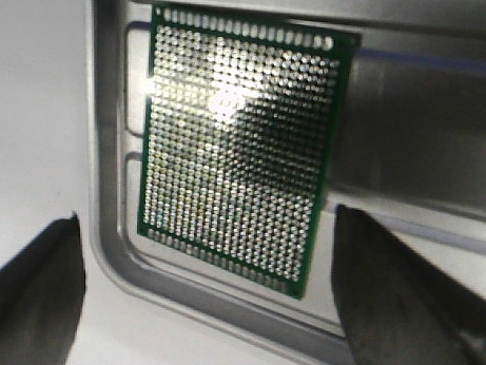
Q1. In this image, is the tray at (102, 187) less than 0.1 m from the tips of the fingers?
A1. yes

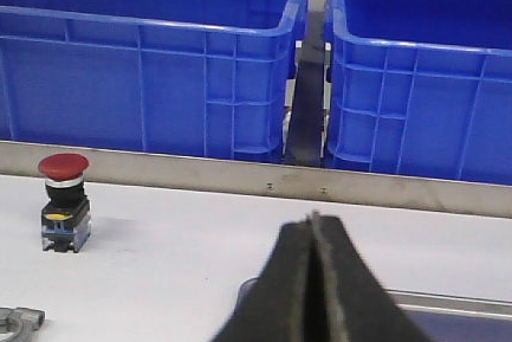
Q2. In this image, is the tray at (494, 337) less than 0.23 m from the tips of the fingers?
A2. no

